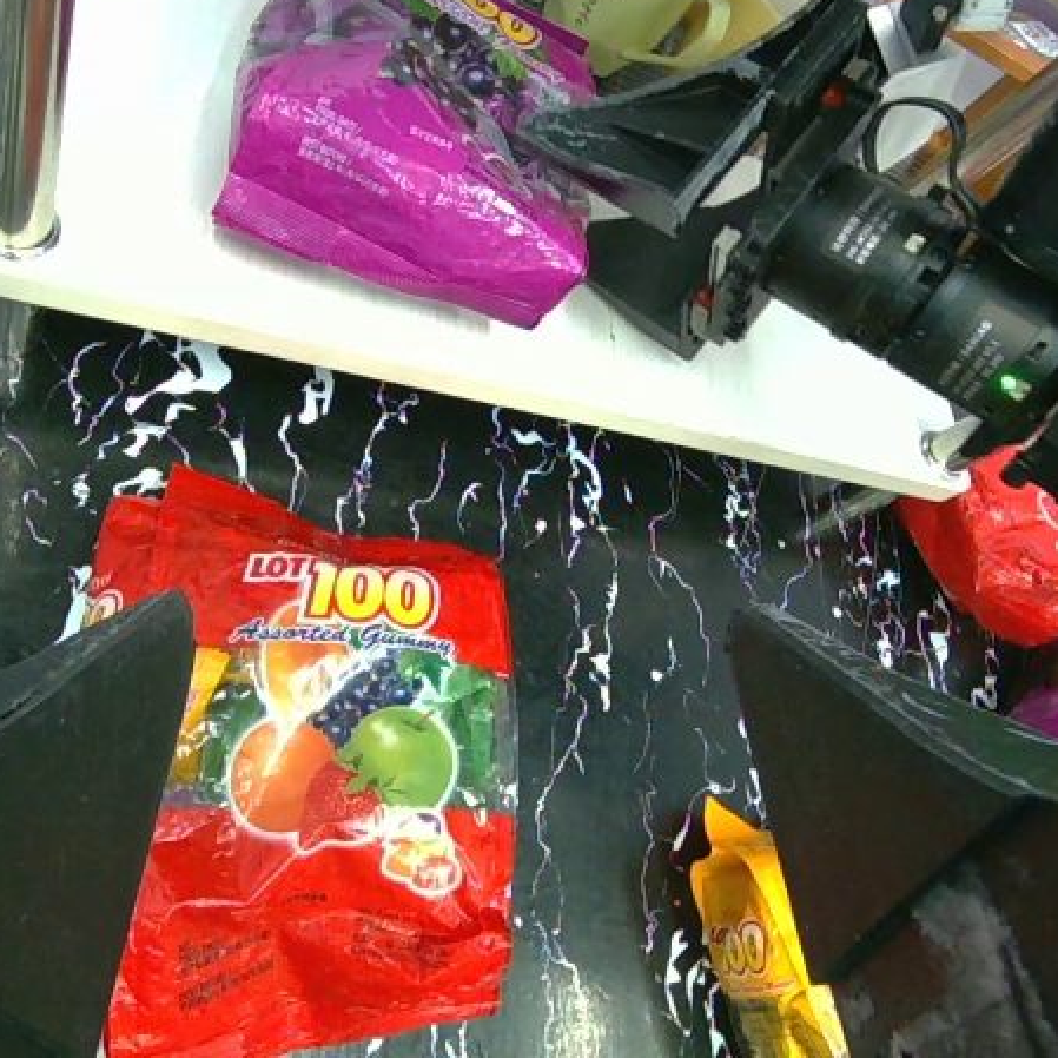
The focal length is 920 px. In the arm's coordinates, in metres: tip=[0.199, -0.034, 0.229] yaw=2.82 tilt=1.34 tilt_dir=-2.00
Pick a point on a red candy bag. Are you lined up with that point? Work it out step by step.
Red candy bag: pixel (314, 823)
Spot straight below the gripper: (245, 773)
Offset right in the picture: about 0.022 m
Offset up in the picture: about -0.014 m
Picture right, in the arm's axes = (cos(yaw), sin(yaw)) = (cos(2.82), sin(2.82)) = (-0.949, 0.316)
Picture up, in the arm's axes = (-sin(yaw), cos(yaw)) = (-0.316, -0.949)
Move = offset right * picture right + offset up * picture up = 0.022 * (-0.949, 0.316) + (-0.014) * (-0.316, -0.949) = (-0.016, 0.020) m
Target = tip + move = (0.199, -0.034) + (-0.016, 0.020) = (0.183, -0.014) m
Distance to move = sqrt((-0.016)^2 + 0.020^2) = 0.026 m
Lined up (within 0.02 m)? 0.026 >= 0.02, so no
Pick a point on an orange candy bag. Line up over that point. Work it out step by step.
Orange candy bag: pixel (759, 964)
Spot straight below the gripper: (245, 773)
Offset right in the picture: about 0.213 m
Offset up in the picture: about -0.052 m
Picture right, in the arm's axes = (cos(yaw), sin(yaw)) = (cos(2.82), sin(2.82)) = (-0.949, 0.316)
Picture up, in the arm's axes = (-sin(yaw), cos(yaw)) = (-0.316, -0.949)
Move = offset right * picture right + offset up * picture up = 0.213 * (-0.949, 0.316) + (-0.052) * (-0.316, -0.949) = (-0.186, 0.117) m
Target = tip + move = (0.199, -0.034) + (-0.186, 0.117) = (0.013, 0.083) m
Distance to move = sqrt((-0.186)^2 + 0.117^2) = 0.220 m
Lined up before moving (within 0.02 m)? 0.220 >= 0.02, so no
